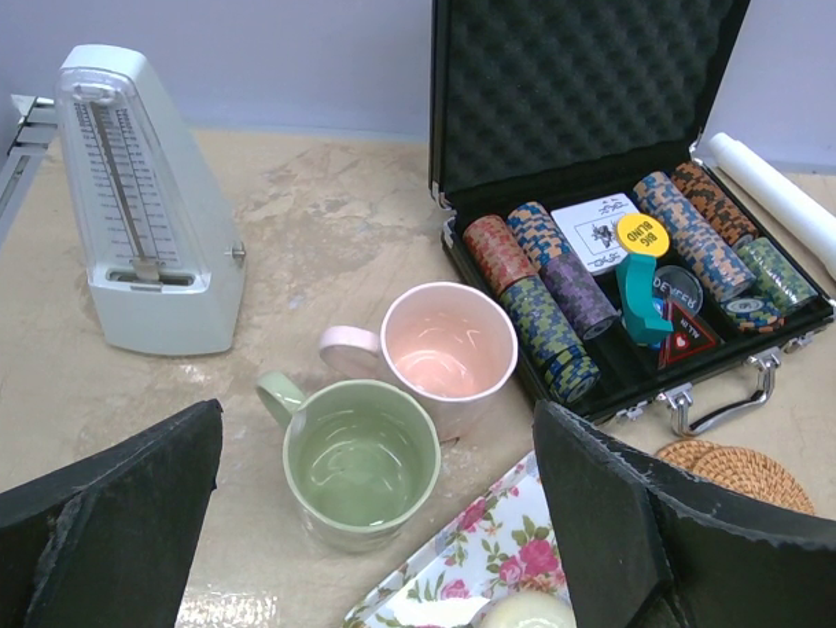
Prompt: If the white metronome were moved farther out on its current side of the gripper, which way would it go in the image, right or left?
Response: Left

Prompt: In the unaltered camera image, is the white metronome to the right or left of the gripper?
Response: Left

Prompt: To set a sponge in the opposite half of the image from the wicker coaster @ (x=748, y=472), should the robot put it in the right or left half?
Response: Left

